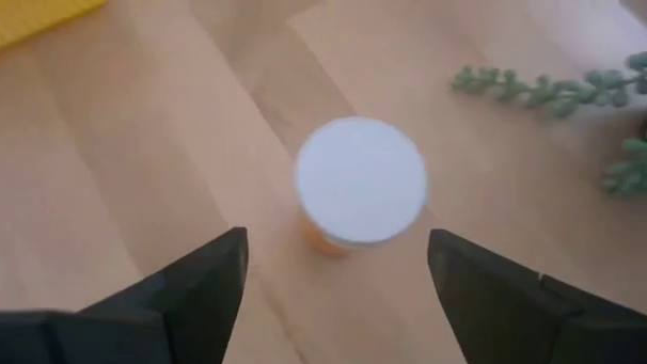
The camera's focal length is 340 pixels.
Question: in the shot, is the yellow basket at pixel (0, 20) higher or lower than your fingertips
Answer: The yellow basket at pixel (0, 20) is higher in the shot.

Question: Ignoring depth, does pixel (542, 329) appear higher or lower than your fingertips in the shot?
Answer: Pixel (542, 329) is lower in the shot.

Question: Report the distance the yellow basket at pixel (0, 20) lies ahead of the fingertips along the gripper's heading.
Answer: Approx. 9.1 centimetres.

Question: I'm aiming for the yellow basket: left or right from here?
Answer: Left.

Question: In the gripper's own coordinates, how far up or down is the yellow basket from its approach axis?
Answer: Approximately 7.5 centimetres up.

